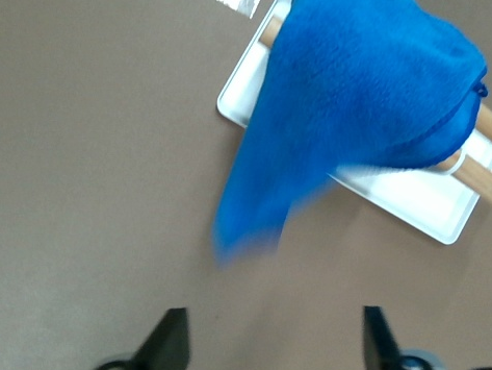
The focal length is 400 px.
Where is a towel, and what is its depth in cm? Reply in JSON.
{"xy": [371, 94], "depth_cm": 18.3}
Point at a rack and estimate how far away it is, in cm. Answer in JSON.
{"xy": [429, 201], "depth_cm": 35.0}
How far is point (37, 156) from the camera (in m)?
0.277
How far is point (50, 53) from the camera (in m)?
0.275
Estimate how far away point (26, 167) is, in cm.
27.6
